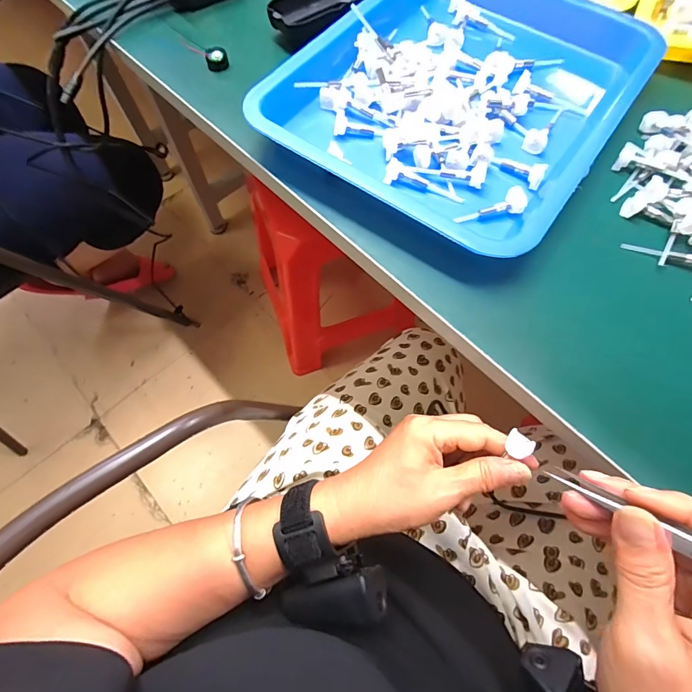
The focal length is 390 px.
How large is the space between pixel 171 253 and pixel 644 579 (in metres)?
1.265

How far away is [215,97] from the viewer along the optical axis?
1.232 feet

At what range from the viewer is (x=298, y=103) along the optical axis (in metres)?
0.357

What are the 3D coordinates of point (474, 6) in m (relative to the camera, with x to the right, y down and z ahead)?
(0.134, -0.353, 0.404)

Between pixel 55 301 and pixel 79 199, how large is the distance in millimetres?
641

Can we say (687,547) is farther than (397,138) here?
No

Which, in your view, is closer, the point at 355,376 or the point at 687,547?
the point at 687,547

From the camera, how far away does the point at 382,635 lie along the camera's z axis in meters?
0.270

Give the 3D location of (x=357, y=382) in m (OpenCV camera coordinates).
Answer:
(0.014, 0.048, 0.509)

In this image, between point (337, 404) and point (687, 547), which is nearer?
point (687, 547)

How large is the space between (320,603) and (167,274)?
3.631 ft

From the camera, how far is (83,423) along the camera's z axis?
1.032 metres

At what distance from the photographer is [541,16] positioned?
0.400m

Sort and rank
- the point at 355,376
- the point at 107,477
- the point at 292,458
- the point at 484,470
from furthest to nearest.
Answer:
1. the point at 355,376
2. the point at 292,458
3. the point at 107,477
4. the point at 484,470

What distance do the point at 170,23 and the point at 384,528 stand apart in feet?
1.758

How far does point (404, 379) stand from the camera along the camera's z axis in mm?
511

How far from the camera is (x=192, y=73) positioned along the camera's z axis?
0.384 m

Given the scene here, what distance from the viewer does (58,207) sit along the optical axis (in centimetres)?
64.5

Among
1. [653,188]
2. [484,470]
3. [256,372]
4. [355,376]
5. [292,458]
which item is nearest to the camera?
[484,470]

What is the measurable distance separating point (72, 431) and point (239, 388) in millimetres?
446

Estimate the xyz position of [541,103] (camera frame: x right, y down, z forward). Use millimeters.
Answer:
(180, -224, 359)

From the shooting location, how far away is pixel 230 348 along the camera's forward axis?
108.6 centimetres

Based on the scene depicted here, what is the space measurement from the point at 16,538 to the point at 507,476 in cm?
37.3
